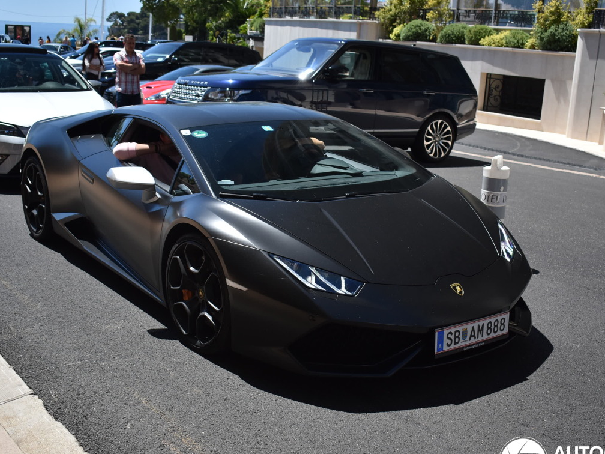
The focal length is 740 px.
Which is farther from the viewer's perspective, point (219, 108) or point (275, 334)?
point (219, 108)

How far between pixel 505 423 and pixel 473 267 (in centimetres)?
90

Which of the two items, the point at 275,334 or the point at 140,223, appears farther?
the point at 140,223

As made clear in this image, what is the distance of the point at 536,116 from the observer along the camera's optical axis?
2061 centimetres

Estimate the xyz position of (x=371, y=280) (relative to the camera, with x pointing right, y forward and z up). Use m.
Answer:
(0.35, 3.78, -0.27)

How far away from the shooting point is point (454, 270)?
13.3 ft

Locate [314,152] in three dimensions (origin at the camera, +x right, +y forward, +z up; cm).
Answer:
(8, 508, 51)

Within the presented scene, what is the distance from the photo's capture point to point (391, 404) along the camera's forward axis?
377 cm

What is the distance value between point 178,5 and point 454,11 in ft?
131

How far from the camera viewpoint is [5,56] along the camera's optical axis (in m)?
9.71

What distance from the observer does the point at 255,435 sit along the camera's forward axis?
346 cm

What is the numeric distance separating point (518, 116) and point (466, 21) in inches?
173

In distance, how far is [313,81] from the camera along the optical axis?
10912mm

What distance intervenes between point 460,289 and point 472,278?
0.50 ft

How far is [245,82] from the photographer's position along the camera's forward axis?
10.6 m

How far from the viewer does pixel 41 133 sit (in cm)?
638

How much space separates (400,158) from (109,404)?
2.76 meters

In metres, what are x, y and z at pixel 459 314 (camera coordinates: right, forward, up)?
(0.81, 3.82, -0.45)

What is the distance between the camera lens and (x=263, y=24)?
44.5m

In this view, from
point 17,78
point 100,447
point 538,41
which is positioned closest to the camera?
point 100,447

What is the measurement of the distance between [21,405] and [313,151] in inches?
96.9

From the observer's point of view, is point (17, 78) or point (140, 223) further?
point (17, 78)

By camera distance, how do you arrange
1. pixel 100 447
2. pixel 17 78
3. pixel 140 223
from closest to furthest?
pixel 100 447 → pixel 140 223 → pixel 17 78
